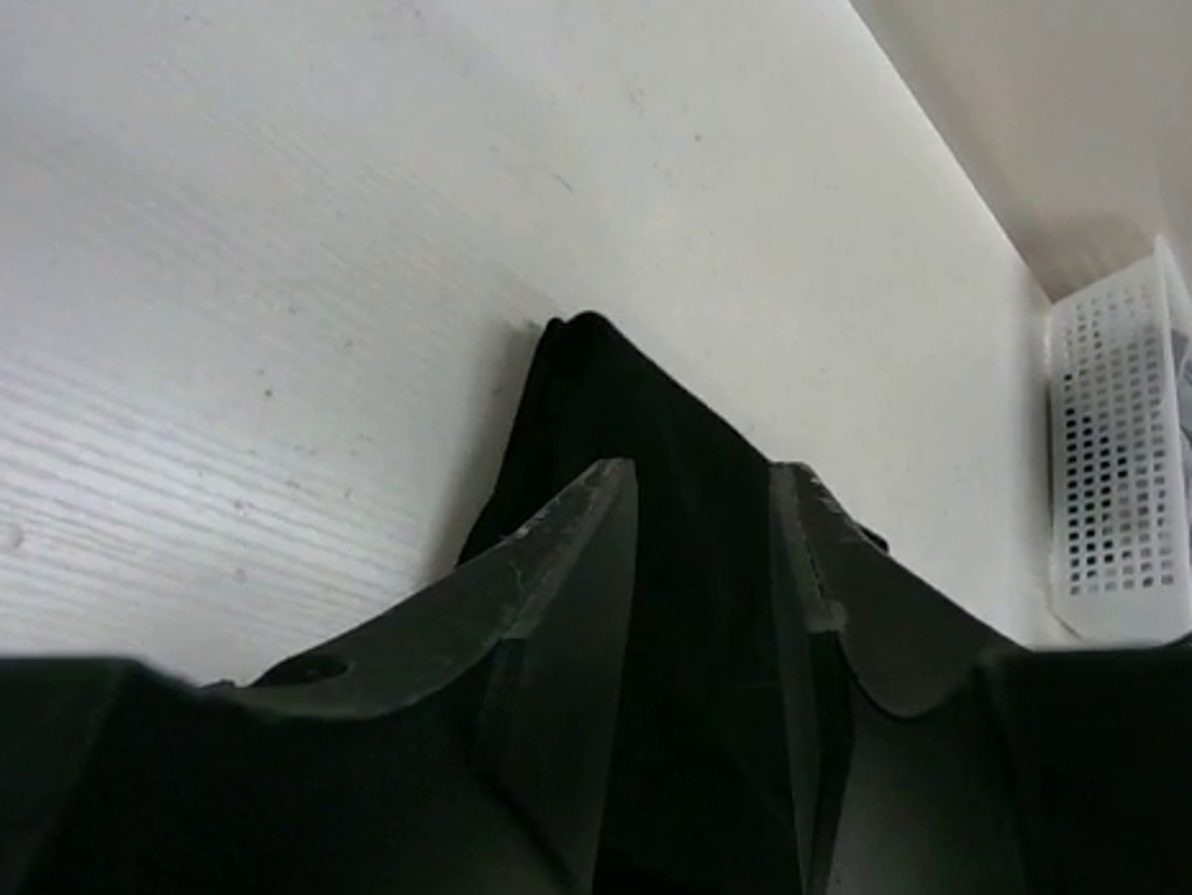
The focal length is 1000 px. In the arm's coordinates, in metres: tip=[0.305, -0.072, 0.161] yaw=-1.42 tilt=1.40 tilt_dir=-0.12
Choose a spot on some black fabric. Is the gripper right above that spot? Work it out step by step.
Black fabric: at (701, 806)
Going straight down, the gripper lands at: (172, 579)
Error right in the image ≈ 0.188 m
Error up in the image ≈ -0.053 m
Image right, in the arm's axes = (cos(yaw), sin(yaw)) = (cos(-1.42), sin(-1.42)) = (0.150, -0.989)
Image up, in the arm's axes = (-sin(yaw), cos(yaw)) = (0.989, 0.150)
Move = error right × image right + error up × image up = 0.188 × (0.150, -0.989) + (-0.053) × (0.989, 0.150) = (-0.024, -0.194) m
Target = tip + move = (0.305, -0.072) + (-0.024, -0.194) = (0.281, -0.266) m
Distance to move = √((-0.024)² + (-0.194)²) = 0.195 m
Lined up (within 0.02 m)? 0.195 ≥ 0.02, so no
